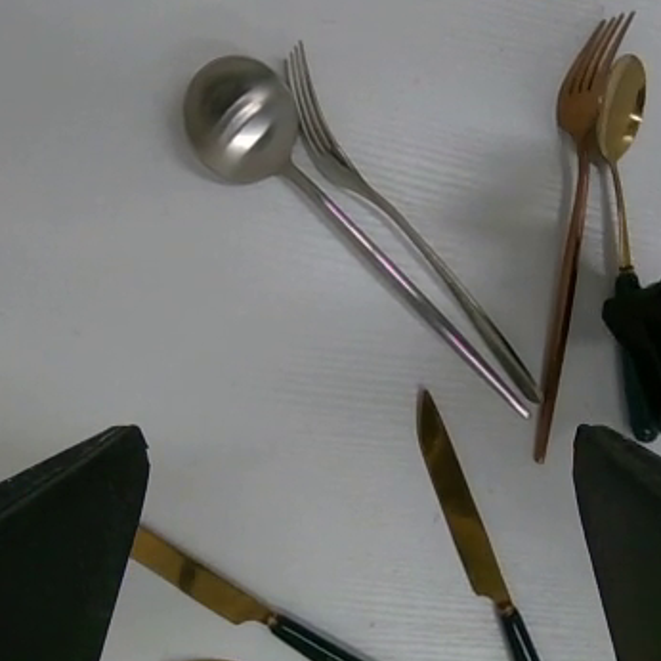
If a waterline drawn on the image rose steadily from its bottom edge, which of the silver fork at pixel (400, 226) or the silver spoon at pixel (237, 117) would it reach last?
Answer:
The silver spoon.
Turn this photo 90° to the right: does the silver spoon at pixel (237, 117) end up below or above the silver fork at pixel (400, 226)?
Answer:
Above.
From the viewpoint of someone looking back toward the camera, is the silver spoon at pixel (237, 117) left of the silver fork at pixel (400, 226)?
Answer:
No.
